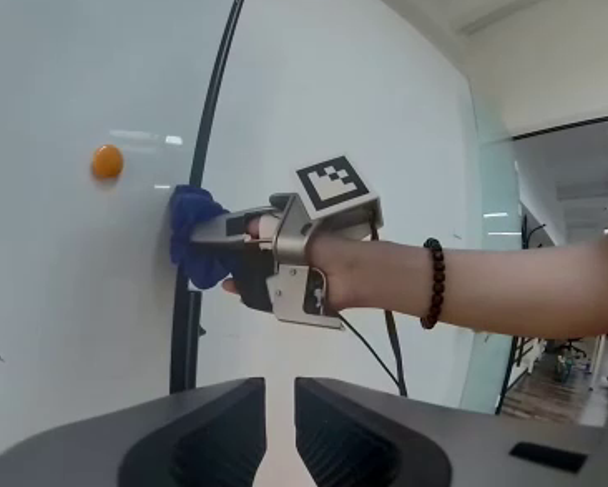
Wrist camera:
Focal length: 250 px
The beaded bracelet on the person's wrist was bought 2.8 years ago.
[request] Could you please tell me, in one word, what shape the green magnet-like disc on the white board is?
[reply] Orange
[request] Work out how far pixel (288, 210) is from the camera's viewpoint. (in mm) Roughly is fine. Just the number.
[reply] 229
[request] Estimate the distance from the camera to pixel (122, 336). (in mm) Roughly is fine. Just the number.
[reply] 210
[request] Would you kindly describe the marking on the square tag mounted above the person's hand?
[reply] It has a black-and-white pattern of blocky squares, like a fiducial marker.
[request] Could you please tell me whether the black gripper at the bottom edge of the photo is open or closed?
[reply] Slightly open
[request] Distance of the cloth seen at (185, 213) from camera < 600mm?
[reply] Yes.
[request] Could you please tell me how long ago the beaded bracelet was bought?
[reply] 2.8 years ago
